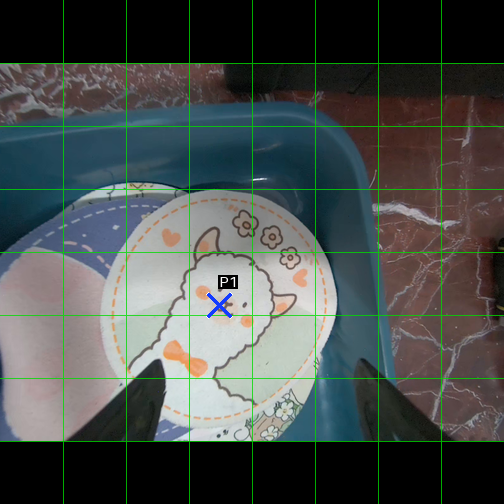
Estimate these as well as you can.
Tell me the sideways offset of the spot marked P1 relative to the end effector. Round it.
left by 3 centimetres
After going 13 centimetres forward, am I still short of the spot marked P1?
nope
